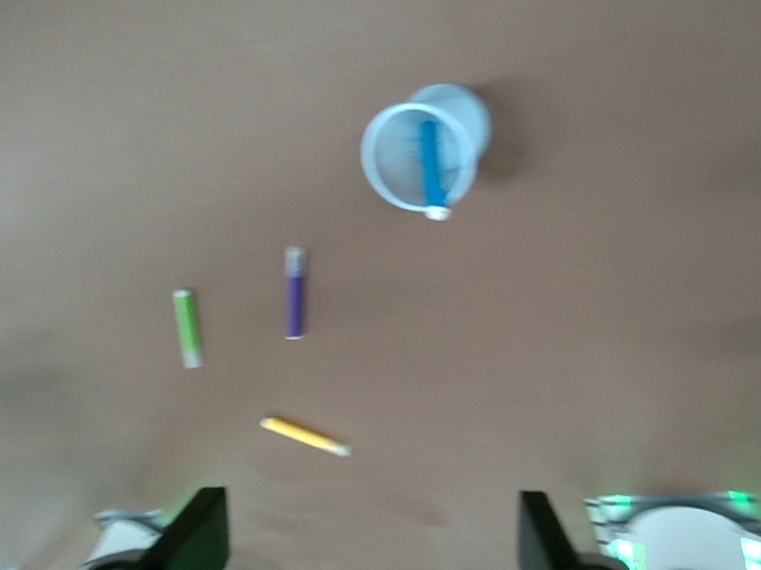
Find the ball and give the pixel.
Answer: I can't tell, because I don't see any ball.
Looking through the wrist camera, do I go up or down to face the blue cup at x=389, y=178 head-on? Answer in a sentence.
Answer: In the wrist camera image, pointing straight at the blue cup at x=389, y=178 requires the gripper to move up.
